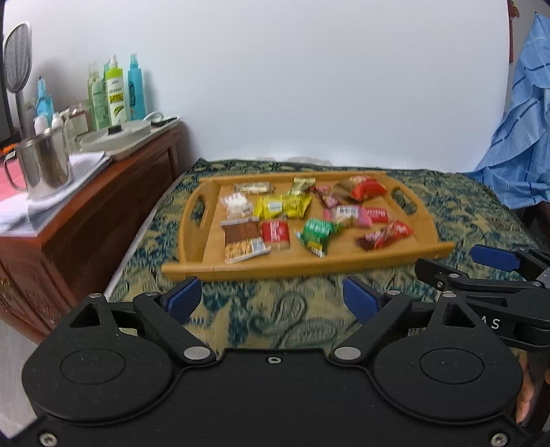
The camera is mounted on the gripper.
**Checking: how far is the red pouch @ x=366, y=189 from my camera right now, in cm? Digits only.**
40.6

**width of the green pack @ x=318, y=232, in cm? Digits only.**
3.6

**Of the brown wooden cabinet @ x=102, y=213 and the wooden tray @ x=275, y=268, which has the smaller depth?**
wooden tray

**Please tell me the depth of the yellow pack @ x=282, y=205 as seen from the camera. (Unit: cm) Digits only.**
36.9

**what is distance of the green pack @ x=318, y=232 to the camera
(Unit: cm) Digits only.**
30.8

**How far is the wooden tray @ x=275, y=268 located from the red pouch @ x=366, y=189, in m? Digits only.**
0.225

